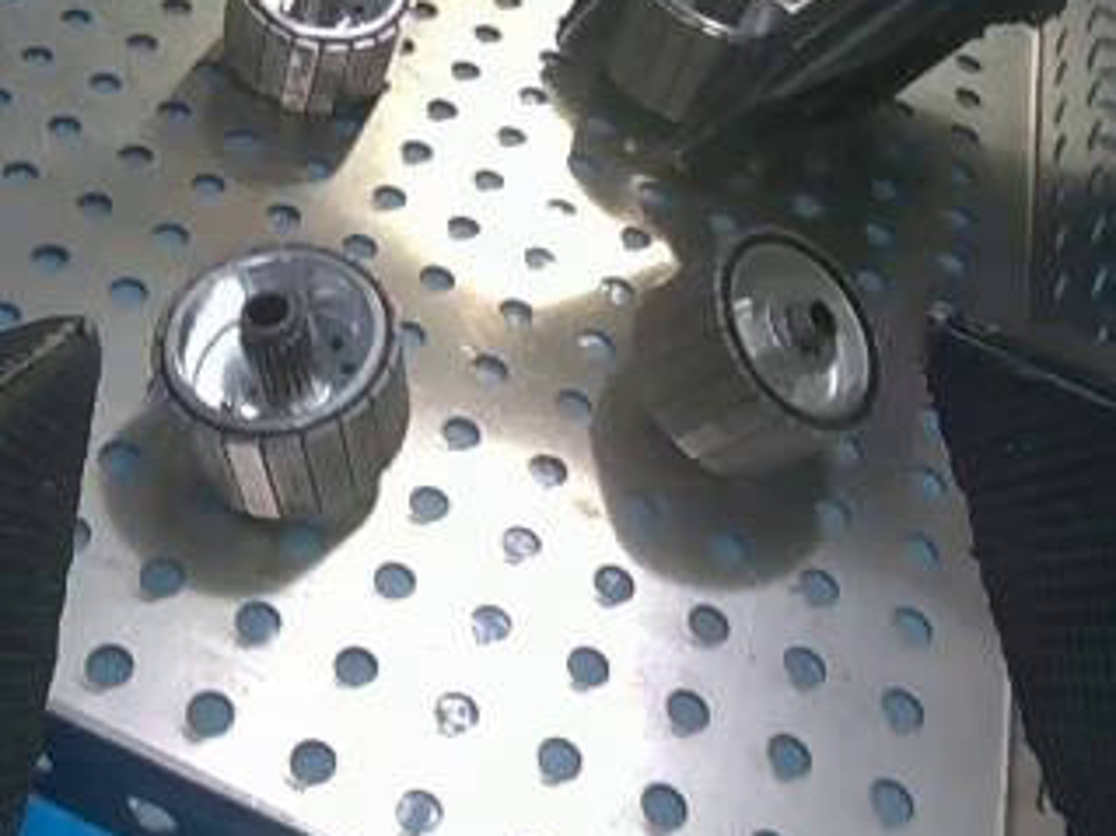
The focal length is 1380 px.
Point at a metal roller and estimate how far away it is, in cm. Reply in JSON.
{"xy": [274, 348], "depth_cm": 19.2}
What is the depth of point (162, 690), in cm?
18.3
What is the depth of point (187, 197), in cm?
24.9
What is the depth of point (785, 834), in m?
0.182
